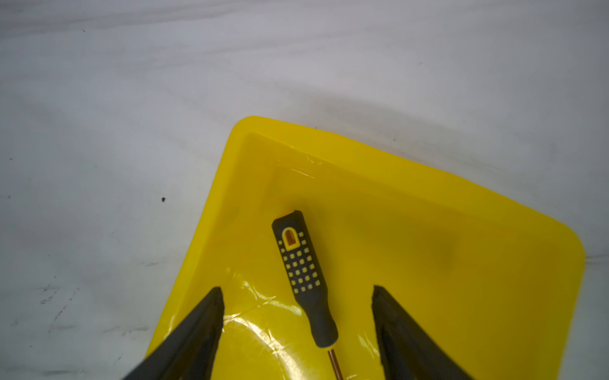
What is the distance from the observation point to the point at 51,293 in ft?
0.649

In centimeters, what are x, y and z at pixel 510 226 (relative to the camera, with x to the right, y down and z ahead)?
(10.3, 1.8, 10.4)

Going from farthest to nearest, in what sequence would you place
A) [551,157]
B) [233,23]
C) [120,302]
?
[233,23] > [120,302] > [551,157]

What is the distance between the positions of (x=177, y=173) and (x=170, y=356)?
0.170m

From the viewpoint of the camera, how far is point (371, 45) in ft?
0.648

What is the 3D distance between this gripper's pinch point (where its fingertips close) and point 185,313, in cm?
6.6

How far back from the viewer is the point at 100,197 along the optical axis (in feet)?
0.679

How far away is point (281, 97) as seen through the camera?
200mm

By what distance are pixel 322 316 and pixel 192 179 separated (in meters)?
0.155

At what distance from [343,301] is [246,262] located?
81 mm

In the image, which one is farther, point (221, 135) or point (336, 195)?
point (221, 135)

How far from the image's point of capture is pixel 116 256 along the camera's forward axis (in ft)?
0.642

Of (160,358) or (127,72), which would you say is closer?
(160,358)

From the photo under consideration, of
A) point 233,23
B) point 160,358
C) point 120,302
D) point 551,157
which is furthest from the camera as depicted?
point 233,23

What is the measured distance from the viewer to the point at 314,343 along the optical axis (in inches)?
6.47

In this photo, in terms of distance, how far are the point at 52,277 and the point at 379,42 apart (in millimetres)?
368

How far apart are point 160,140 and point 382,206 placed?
21.2cm

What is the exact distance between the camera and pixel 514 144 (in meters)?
0.169

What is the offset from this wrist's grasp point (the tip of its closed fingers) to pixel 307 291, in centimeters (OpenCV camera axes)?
(0.5, 1.5, 5.0)

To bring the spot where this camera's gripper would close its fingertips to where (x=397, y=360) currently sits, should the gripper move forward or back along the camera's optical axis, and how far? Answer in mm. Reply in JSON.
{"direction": "back", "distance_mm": 17}

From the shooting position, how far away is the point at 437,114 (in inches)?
7.10

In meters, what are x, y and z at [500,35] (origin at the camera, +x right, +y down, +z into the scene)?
(0.175, -0.123, 0.184)

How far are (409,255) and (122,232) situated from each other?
25.2 cm

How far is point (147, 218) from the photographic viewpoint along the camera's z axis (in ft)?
0.650

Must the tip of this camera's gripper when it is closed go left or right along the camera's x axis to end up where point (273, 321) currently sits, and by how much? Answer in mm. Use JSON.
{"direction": "left", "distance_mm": 21}

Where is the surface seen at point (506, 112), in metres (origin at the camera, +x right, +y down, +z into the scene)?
(0.169, -0.057, 0.174)

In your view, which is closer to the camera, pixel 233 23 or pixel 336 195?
pixel 336 195
